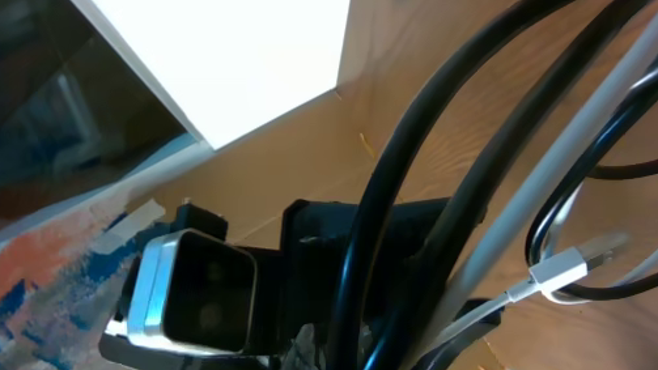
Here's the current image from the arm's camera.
How far do you reckon point [280, 331] is from point [22, 144]? Give it in mm.
Roughly 1090 mm.
Could you figure out which of point [280, 331] and point [365, 29] is farther away?
Point [365, 29].
camera to point [338, 80] distance pls
Give it in mm.
Roughly 1074 mm.
Let me know the depth of point [81, 151]. Give it in mm.
Roughly 1027 mm.
How far away does point [85, 368] sit from the point where this was shot? Give it in mm.
Roughly 926 mm.
Point [194, 190] is less than 490 mm from camera, true?
Nope.
What's the depth of point [22, 144] in this frame? Give it in mm.
Roughly 1002 mm.
Distance between point [194, 190] and point [365, 29] please
Give it in mm.
Roughly 578 mm.
